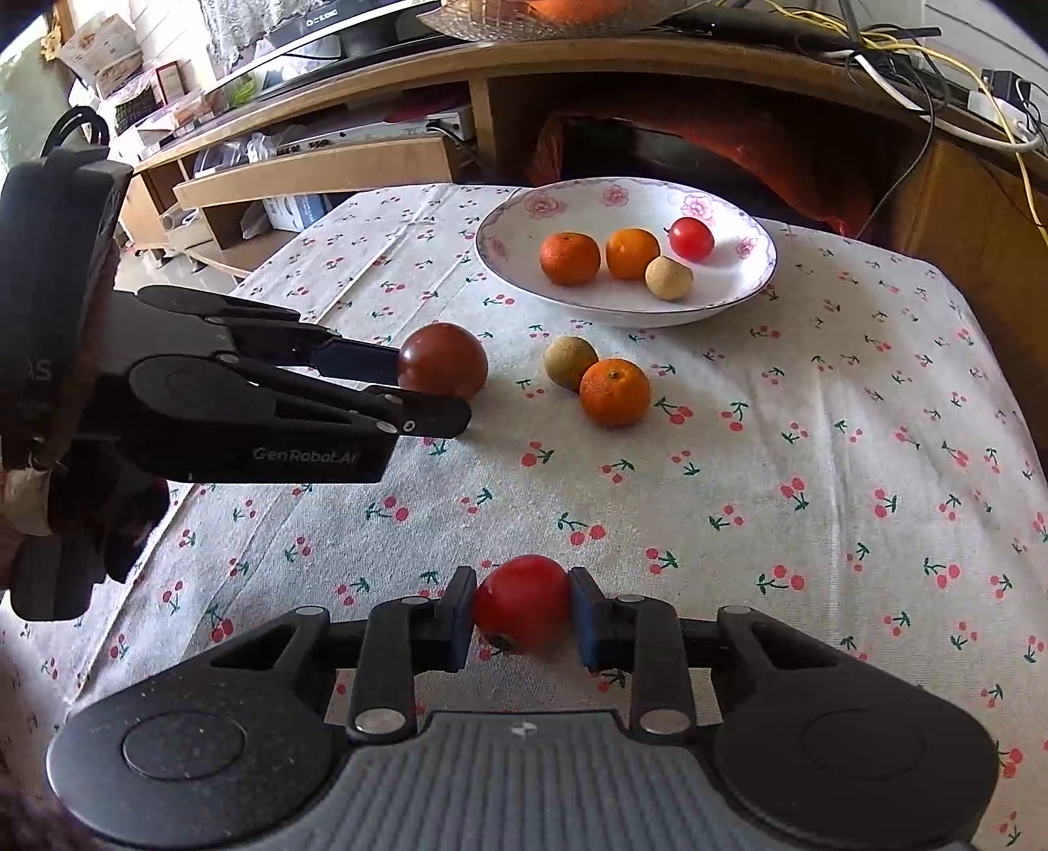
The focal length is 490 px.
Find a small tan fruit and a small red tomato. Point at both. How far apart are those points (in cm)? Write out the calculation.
Small tan fruit: at (569, 355), depth ~ 22.1 cm
Small red tomato: at (689, 237), depth ~ 26.9 cm
Offset in the image plane ~ 12.2 cm
Depth offset = 26.9 - 22.1 = 4.8 cm
Straight-line distance = sqrt(offset in the image plane**2 + depth offset**2) = sqrt(12.2**2 + 4.8**2) = 13.1 cm
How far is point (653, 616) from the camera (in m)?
0.09
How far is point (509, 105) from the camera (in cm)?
38.2
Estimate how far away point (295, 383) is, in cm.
14.3
